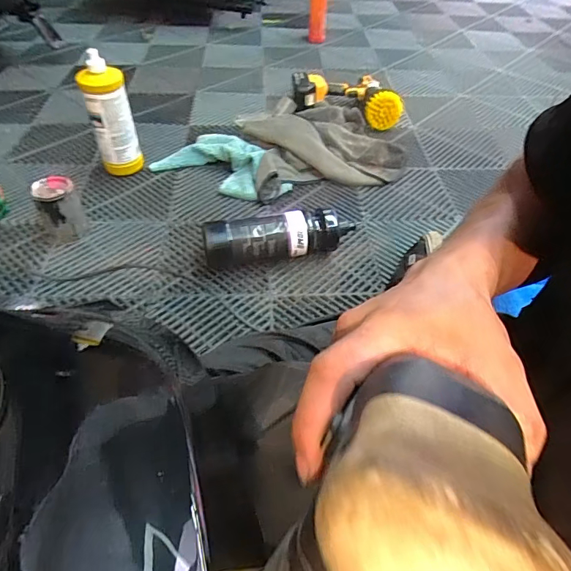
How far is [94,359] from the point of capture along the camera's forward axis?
0.521 meters

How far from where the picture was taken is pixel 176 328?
0.685m

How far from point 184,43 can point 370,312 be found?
1.513 m

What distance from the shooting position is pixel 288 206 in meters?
0.906

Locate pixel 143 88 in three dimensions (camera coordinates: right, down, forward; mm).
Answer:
(-404, -563, 1231)

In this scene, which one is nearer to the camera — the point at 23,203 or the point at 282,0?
the point at 23,203

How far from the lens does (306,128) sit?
3.213ft

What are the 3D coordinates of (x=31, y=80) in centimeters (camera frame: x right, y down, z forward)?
(-71.7, -57.9, 122.1)

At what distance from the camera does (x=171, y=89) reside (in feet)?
4.074

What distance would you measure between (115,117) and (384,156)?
583 millimetres

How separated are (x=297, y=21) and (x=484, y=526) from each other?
187.5 cm

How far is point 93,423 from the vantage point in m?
0.274

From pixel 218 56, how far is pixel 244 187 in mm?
736

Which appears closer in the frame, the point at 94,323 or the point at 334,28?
the point at 94,323

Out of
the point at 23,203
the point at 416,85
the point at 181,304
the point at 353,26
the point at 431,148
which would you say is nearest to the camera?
the point at 181,304

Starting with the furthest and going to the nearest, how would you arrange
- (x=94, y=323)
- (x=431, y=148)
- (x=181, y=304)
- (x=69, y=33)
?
1. (x=69, y=33)
2. (x=431, y=148)
3. (x=181, y=304)
4. (x=94, y=323)

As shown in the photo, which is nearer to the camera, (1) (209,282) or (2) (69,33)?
(1) (209,282)

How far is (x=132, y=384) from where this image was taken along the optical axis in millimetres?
533

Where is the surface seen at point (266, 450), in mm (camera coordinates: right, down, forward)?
(-16, 138, 361)

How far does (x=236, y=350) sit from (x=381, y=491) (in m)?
0.404

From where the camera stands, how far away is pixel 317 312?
2.355 ft

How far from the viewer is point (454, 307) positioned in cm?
22.2

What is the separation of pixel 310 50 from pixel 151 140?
757 millimetres
